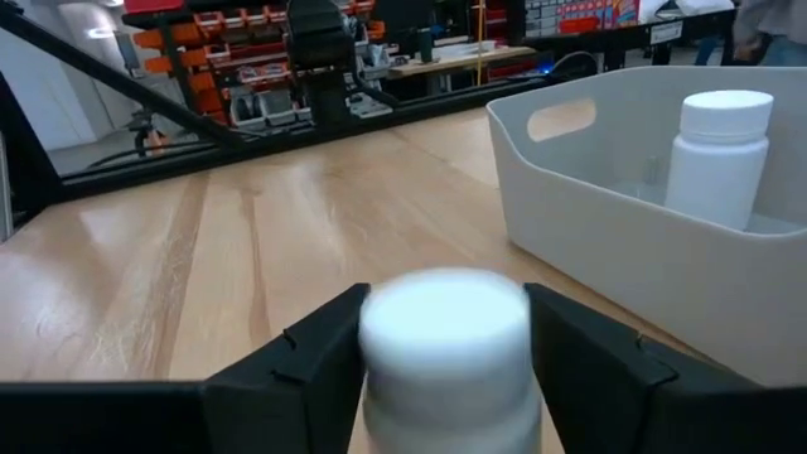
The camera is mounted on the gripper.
The picture puts the white cap at a depth of 7.9 centimeters.
The span of the white cap from edge to edge is 3.3 centimeters.
